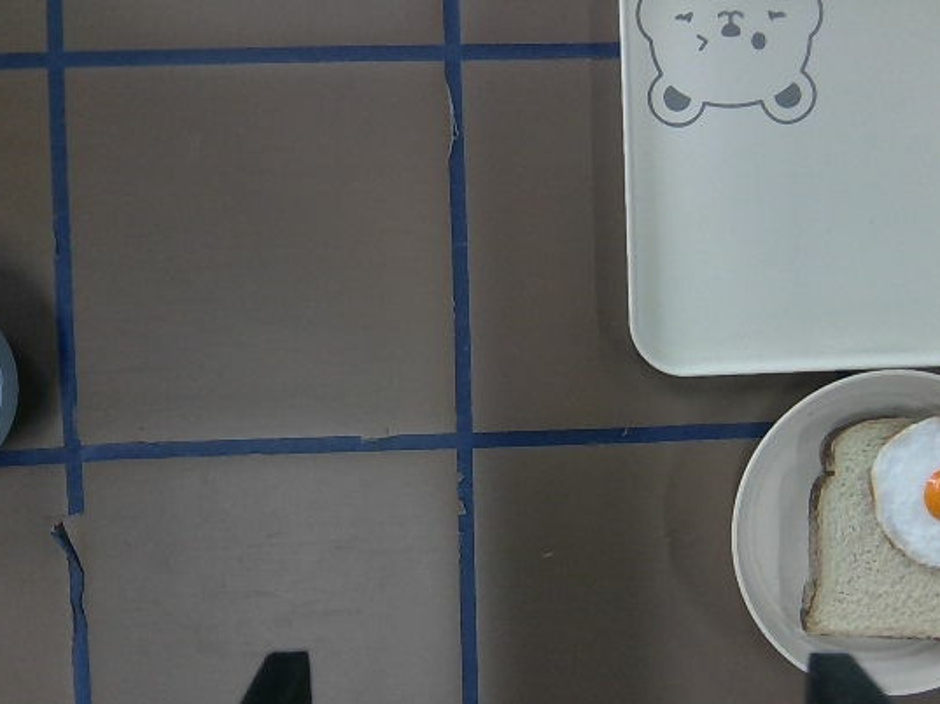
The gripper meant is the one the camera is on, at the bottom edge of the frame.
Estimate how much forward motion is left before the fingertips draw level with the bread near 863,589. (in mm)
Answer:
326 millimeters from the fingertips.
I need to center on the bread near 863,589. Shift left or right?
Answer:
Right.
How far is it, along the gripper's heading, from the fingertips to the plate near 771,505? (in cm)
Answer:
Approximately 34.5 centimeters.
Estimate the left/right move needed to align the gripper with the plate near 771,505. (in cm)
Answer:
I'd say 16.1 centimeters to the right.
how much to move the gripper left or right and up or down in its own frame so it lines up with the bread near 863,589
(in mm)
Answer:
Move the gripper 213 millimeters to the right and 107 millimeters down.
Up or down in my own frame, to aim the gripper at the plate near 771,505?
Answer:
For pointing at the plate near 771,505, the required vertical shift in the gripper's own frame is down.
